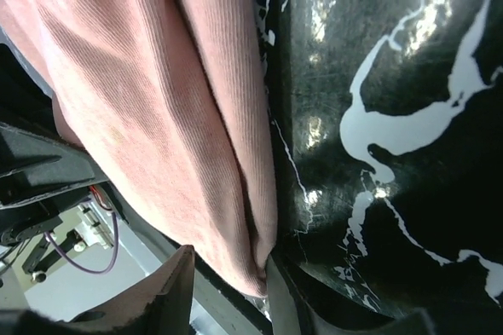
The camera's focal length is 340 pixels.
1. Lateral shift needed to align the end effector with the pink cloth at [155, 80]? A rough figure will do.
2 cm left or so.
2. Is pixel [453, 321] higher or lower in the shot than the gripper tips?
In the shot, pixel [453, 321] appears lower than the gripper tips.
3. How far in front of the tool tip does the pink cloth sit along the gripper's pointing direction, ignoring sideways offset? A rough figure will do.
1 cm.
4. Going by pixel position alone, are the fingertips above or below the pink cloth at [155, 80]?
In the image, the fingertips are below the pink cloth at [155, 80].
